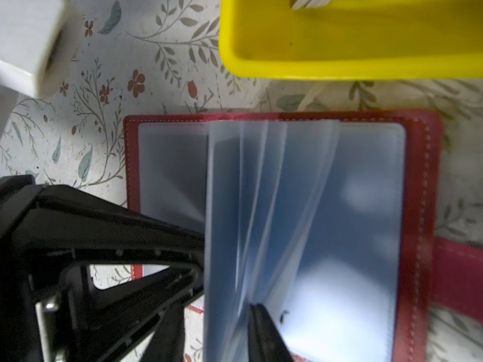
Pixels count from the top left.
Seen from the wrist camera, the card holder at pixel 418,215 is offset from the fingertips by 2.8 inches right.
To bring the jaws onto the card holder at pixel 418,215 vertically in the wrist view, the gripper should travel 0.9 inches up.
The approach-axis offset between the TCP and the card holder at pixel 418,215 is 0.8 inches.
